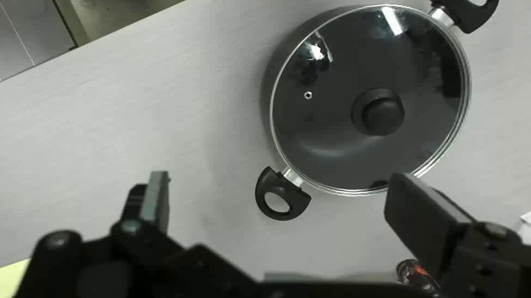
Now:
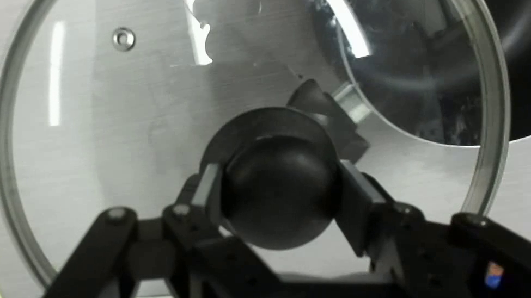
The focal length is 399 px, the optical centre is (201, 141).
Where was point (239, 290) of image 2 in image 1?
on the gripper
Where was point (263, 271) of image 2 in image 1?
on the gripper
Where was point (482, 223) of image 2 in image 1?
on the gripper
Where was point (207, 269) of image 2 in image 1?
on the gripper
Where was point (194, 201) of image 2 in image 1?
on the gripper
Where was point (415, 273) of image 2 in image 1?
on the gripper
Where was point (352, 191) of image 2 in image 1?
on the gripper
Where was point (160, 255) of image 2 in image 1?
on the gripper
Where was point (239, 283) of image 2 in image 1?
on the gripper
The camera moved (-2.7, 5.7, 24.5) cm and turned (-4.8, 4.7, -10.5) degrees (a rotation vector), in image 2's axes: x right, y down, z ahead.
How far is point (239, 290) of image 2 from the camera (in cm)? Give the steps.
Same point in image 1: it moves with the camera, so can't triangulate
Depth by eye ~ 8.6 cm
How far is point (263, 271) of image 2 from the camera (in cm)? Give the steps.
Same point in image 1: it moves with the camera, so can't triangulate
Depth by eye ~ 9.1 cm
